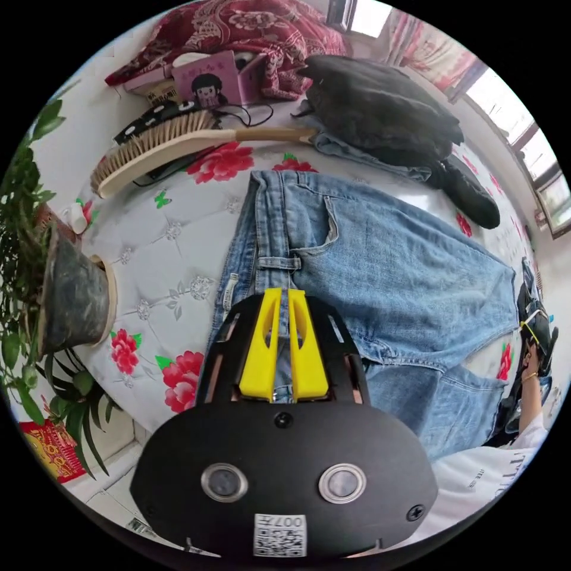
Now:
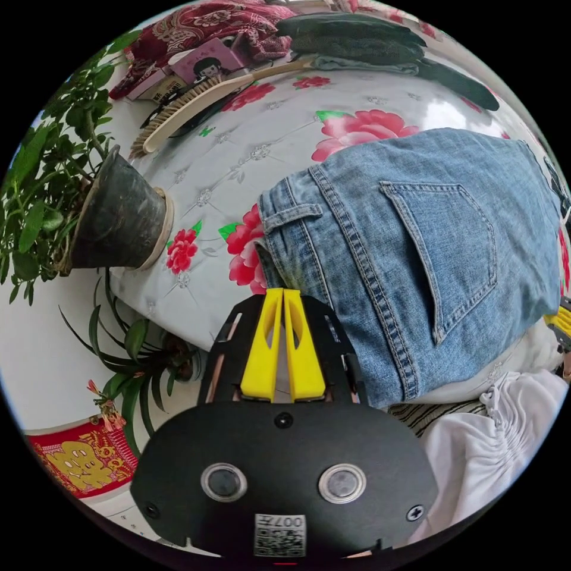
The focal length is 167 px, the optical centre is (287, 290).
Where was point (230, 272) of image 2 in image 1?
[166, 397]
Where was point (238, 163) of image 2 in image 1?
[179, 286]
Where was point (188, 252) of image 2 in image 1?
[130, 358]
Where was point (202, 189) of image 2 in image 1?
[143, 295]
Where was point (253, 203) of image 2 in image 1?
[186, 347]
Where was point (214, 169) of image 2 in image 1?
[156, 276]
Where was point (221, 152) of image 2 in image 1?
[166, 253]
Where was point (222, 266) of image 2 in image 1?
[160, 390]
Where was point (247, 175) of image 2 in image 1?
[184, 310]
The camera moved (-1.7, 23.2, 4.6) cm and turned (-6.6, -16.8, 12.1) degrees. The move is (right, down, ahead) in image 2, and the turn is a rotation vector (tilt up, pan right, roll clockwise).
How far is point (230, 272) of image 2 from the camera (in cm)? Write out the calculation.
Match in image 1: (166, 397)
Lens distortion: too large to triangulate
Estimated depth: about 24.9 cm
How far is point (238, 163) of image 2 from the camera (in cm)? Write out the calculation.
Match in image 1: (179, 286)
Lens distortion: too large to triangulate
Estimated depth: about 25.6 cm
